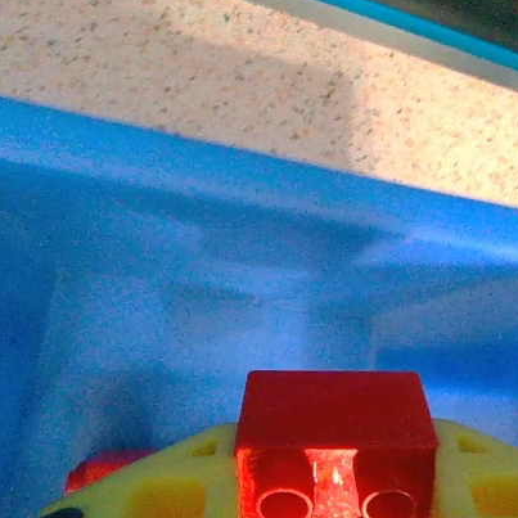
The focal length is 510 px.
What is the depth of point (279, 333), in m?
0.203
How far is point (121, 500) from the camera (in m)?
0.065
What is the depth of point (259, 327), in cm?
20.1
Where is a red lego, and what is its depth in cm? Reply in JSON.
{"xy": [337, 446], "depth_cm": 7.6}
